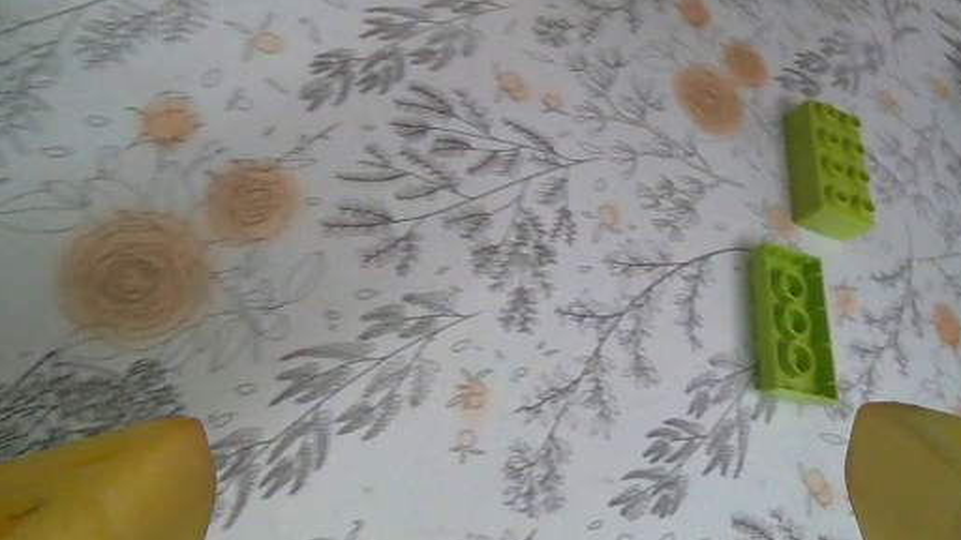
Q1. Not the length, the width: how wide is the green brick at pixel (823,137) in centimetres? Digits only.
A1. 3.7

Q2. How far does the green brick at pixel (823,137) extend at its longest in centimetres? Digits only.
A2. 6.5

